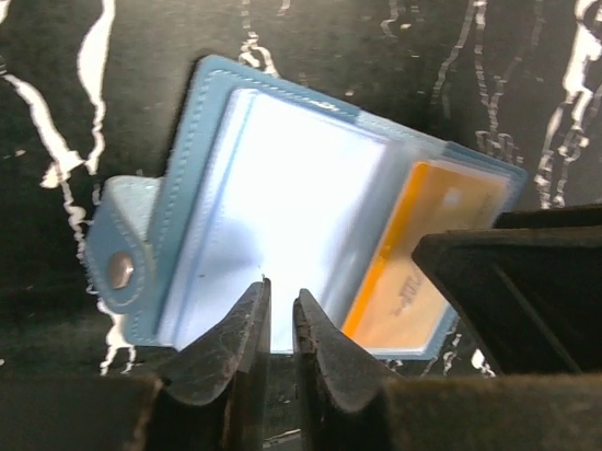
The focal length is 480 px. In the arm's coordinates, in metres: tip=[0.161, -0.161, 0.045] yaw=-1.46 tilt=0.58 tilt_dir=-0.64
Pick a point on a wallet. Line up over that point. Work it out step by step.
Wallet: pixel (277, 198)
Spot straight below the gripper: (252, 260)
Gap right in the image ≈ 0.010 m
Gap up in the image ≈ 0.022 m
Image right, in the arm's axes = (cos(yaw), sin(yaw)) = (cos(-1.46), sin(-1.46)) = (0.111, -0.994)
Image up, in the arm's axes = (-sin(yaw), cos(yaw)) = (0.994, 0.111)
Move = gap right * image right + gap up * image up = 0.010 * (0.111, -0.994) + 0.022 * (0.994, 0.111) = (0.023, -0.007) m
Goal = tip + move = (0.161, -0.161) + (0.023, -0.007) = (0.184, -0.168) m
Distance to move = sqrt(0.023^2 + (-0.007)^2) = 0.024 m
Lined up to begin with (within 0.02 m)? 0.024 >= 0.02, so no
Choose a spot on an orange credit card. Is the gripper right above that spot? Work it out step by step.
Orange credit card: pixel (451, 198)
Spot straight below the gripper: (252, 260)
Gap right in the image ≈ 0.084 m
Gap up in the image ≈ 0.012 m
Image right, in the arm's axes = (cos(yaw), sin(yaw)) = (cos(-1.46), sin(-1.46)) = (0.111, -0.994)
Image up, in the arm's axes = (-sin(yaw), cos(yaw)) = (0.994, 0.111)
Move = gap right * image right + gap up * image up = 0.084 * (0.111, -0.994) + 0.012 * (0.994, 0.111) = (0.021, -0.082) m
Goal = tip + move = (0.161, -0.161) + (0.021, -0.082) = (0.182, -0.243) m
Distance to move = sqrt(0.021^2 + (-0.082)^2) = 0.085 m
Lined up (within 0.02 m)? 0.085 >= 0.02, so no
